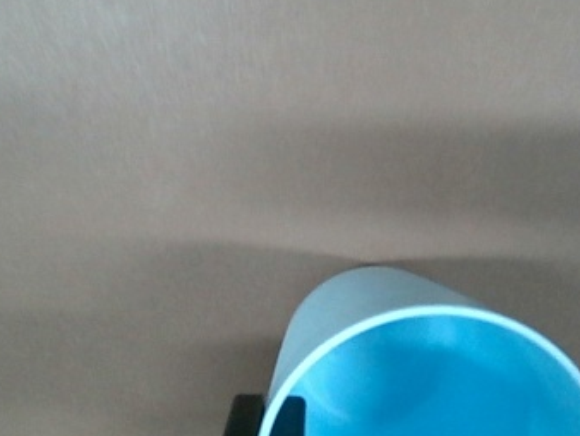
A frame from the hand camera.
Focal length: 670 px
What's the z-distance of the spot at pixel <100, 412> from the camera, in cm? Return JSON.
Answer:
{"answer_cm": 23.7}
how far away is the spot at pixel <376, 189> from the camera in this shot
Give it in cm. Return JSON.
Answer:
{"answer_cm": 21.6}
Quick one: depth of the spot at pixel <505, 249>, in cm? Return JSON.
Answer:
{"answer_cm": 21.7}
What's the depth of the spot at pixel <246, 397> in this frame, in cm? Return JSON.
Answer:
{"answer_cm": 16.2}
i need the depth for the spot at pixel <263, 385>
Give it in cm. Return JSON.
Answer:
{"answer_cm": 23.2}
Along the viewing direction, how far away is the spot at pixel <2, 393>, in cm? Return JSON.
Answer:
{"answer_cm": 23.8}
